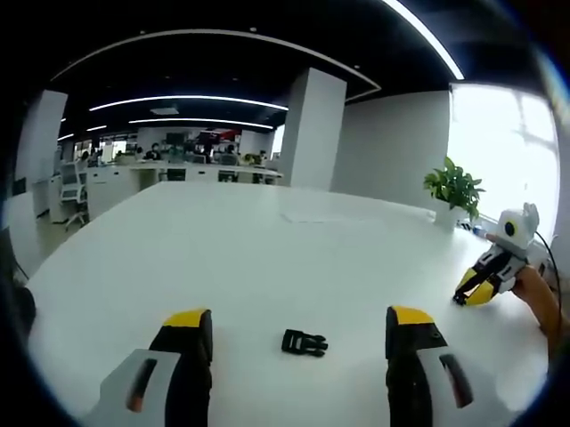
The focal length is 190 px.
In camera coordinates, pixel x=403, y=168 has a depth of 241 cm.
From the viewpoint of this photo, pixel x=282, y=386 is 8 cm away.
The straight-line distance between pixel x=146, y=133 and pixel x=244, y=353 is 678 cm.
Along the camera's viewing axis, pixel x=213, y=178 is 198 cm out.
